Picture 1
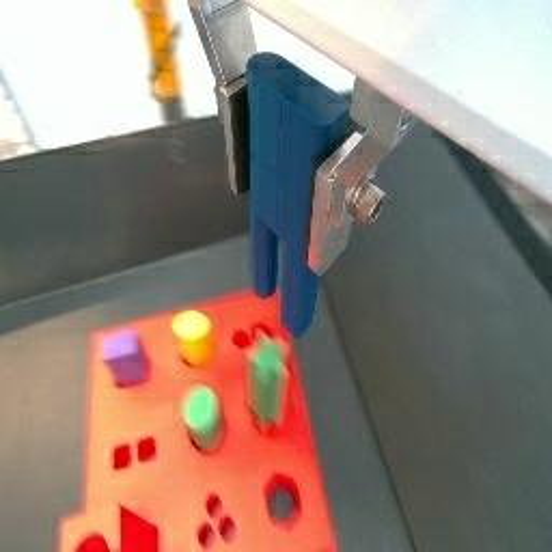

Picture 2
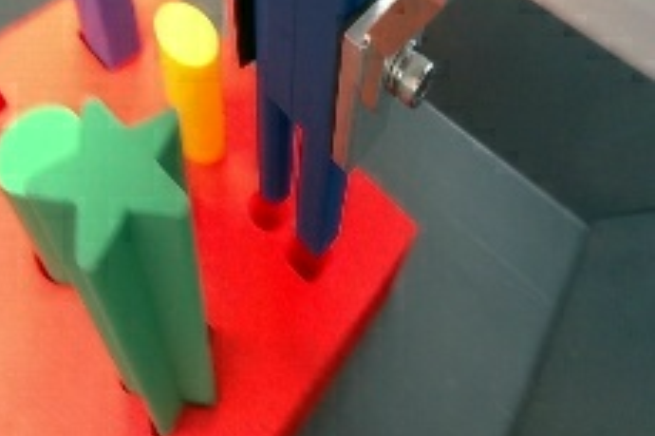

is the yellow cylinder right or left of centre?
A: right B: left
B
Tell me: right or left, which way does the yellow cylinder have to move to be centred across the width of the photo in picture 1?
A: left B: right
B
